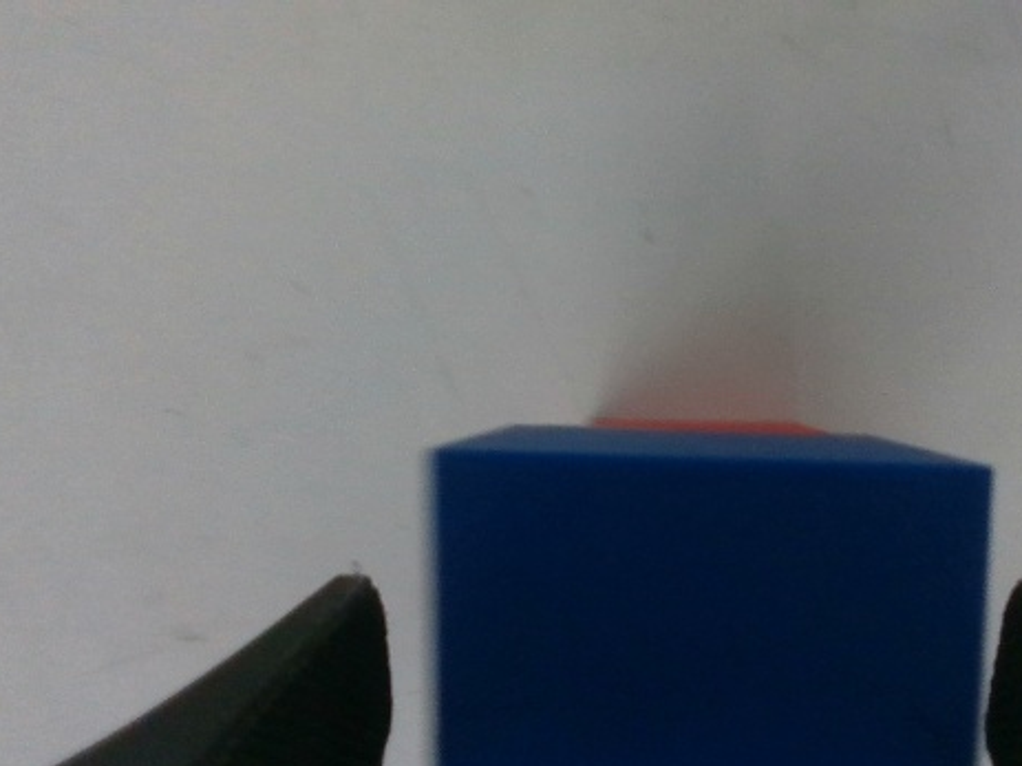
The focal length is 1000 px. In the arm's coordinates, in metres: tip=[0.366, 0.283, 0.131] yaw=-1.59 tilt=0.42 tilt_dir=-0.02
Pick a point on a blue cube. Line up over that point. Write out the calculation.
Blue cube: pixel (711, 608)
Going straight down, the gripper lands at: (676, 671)
Gap right in the image: about 0.004 m
Gap up in the image: about 0.007 m
Image right, in the arm's axes = (cos(yaw), sin(yaw)) = (cos(-1.59), sin(-1.59)) = (-0.019, -1.000)
Image up, in the arm's axes = (-sin(yaw), cos(yaw)) = (1.000, -0.019)
Move = gap right * image right + gap up * image up = 0.004 * (-0.019, -1.000) + 0.007 * (1.000, -0.019) = (0.007, -0.004) m
Target = tip + move = (0.366, 0.283) + (0.007, -0.004) = (0.373, 0.279) m
Length of the move = sqrt(0.007^2 + (-0.004)^2) = 0.008 m
Lined up to begin with (within 0.02 m)? 0.008 < 0.02, so yes
